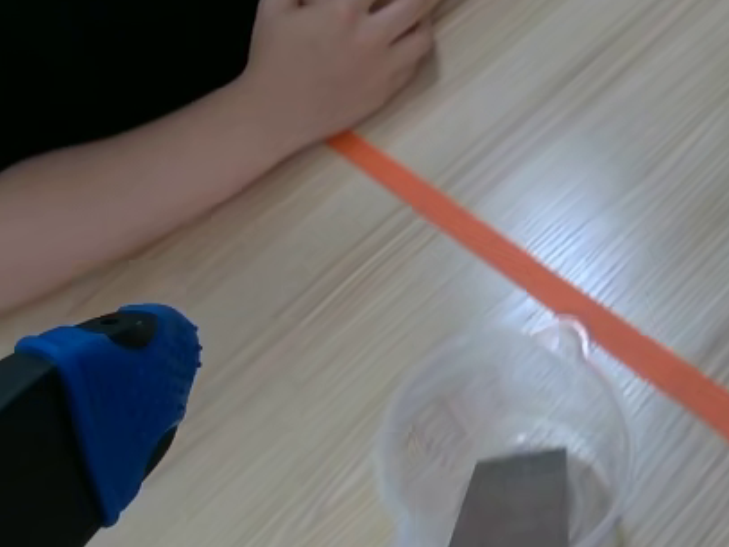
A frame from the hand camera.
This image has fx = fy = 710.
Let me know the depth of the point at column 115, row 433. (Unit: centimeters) 9.7 cm.
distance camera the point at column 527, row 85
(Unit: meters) Maybe 0.479 m.
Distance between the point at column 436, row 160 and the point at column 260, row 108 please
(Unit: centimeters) About 12.2 cm.
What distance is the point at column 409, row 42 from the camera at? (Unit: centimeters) Around 49.6 cm.
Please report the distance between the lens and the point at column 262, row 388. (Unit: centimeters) 40.5 cm from the camera.
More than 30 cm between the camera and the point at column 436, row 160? Yes.
